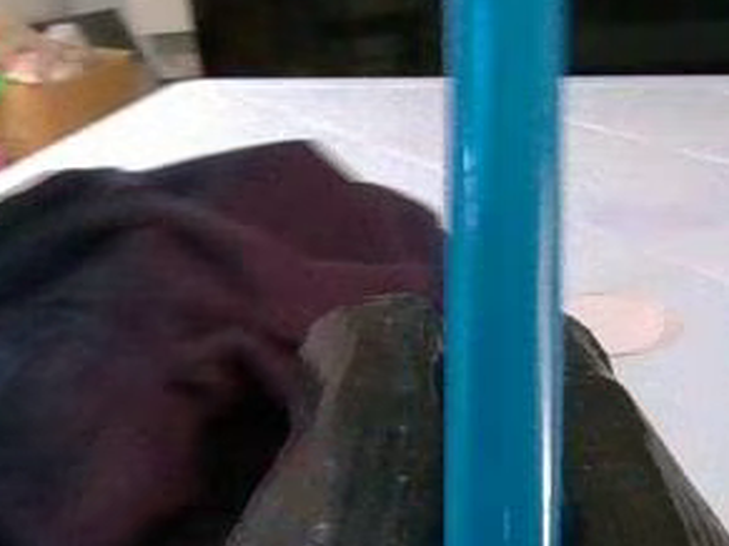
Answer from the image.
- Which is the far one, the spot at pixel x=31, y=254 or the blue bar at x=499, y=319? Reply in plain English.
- Of the spot at pixel x=31, y=254 and the blue bar at x=499, y=319, the more distant from the viewpoint is the spot at pixel x=31, y=254.
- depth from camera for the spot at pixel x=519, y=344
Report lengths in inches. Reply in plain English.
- The spot at pixel x=519, y=344 lies at roughly 2.4in from the camera.
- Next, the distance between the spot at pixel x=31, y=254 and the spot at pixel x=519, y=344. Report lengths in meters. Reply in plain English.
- The spot at pixel x=31, y=254 and the spot at pixel x=519, y=344 sit about 0.221m from each other.
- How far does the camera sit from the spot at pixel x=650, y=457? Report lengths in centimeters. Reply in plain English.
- The spot at pixel x=650, y=457 has a depth from the camera of 7.1cm.
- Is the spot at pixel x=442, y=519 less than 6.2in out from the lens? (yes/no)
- Yes.
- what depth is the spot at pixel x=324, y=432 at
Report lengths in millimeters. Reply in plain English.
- In camera coordinates, the spot at pixel x=324, y=432 has a depth of 72mm.
